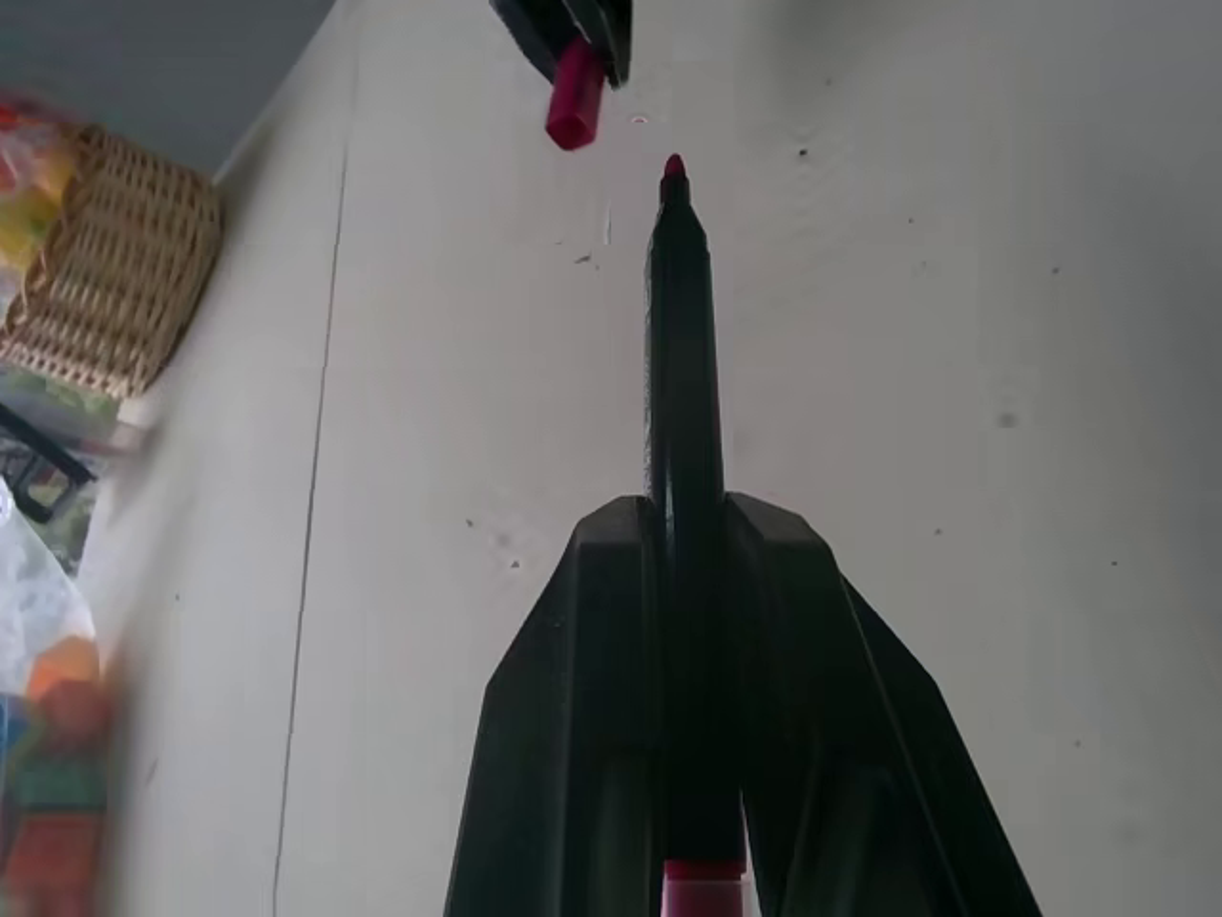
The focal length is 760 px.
Question: Let me know the depth of the cap located at column 571, row 96. Reply in plain English.
Answer: The camera is 17.5 cm from the cap located at column 571, row 96.

Question: Let's figure out how wide the cap located at column 571, row 96 is. Reply in plain English.
Answer: Close to 1.2 cm.

Question: depth of the marker located at column 680, row 384
Reply in plain English.
Answer: Close to 9.6 cm.

